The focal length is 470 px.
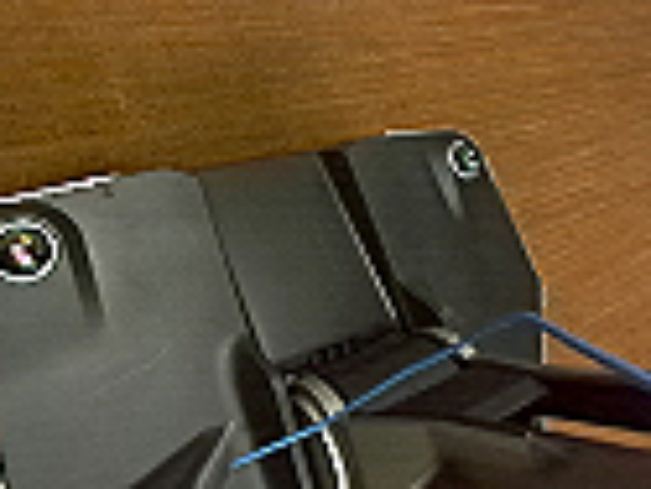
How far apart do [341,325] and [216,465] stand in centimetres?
43.9

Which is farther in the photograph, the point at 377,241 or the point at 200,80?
the point at 200,80

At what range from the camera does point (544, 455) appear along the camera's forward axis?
22.7 cm

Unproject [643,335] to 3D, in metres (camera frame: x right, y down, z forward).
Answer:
(0.697, 0.201, 1.073)

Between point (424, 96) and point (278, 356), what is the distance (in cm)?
63.0

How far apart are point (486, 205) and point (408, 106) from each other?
0.901 ft

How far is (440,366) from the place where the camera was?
440 mm

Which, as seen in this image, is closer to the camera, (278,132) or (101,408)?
(101,408)

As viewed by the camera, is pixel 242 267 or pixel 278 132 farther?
pixel 278 132

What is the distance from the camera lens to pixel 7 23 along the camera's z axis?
72.9cm

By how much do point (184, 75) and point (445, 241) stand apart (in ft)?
1.697

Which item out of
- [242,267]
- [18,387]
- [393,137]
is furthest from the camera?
[393,137]

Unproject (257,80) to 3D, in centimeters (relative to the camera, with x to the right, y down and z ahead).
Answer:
(-12.2, -29.6, 84.5)

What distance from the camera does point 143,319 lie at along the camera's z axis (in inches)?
17.11

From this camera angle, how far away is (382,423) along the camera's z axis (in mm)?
347

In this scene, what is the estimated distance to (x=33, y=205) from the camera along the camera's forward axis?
1.368 ft

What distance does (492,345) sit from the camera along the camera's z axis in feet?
1.966

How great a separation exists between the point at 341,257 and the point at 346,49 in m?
0.447

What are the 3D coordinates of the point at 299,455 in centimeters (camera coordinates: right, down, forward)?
(-2.4, 18.9, 42.1)

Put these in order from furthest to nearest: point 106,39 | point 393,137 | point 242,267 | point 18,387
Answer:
point 106,39 → point 393,137 → point 242,267 → point 18,387

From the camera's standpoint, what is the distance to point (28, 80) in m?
0.708

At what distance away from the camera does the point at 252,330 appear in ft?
1.646

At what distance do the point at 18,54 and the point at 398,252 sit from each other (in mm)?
656
